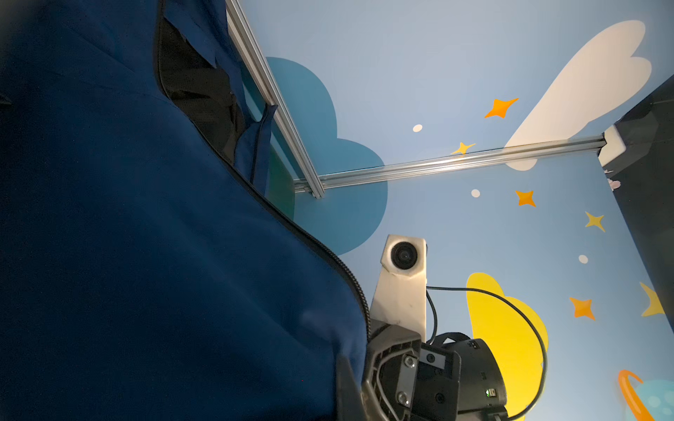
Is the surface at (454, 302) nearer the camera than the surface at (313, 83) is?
no
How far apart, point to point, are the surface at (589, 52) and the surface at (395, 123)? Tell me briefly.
Somewhere around 36.3 cm.
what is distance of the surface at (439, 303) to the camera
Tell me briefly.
Close to 64.0 cm.
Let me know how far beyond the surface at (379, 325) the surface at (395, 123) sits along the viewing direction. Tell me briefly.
Around 41.7 cm, I think.
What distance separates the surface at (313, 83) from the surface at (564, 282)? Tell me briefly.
I'd say 75.4 cm.
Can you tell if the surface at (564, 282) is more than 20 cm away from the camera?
yes
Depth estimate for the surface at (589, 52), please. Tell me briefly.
It's about 44.6 cm away.
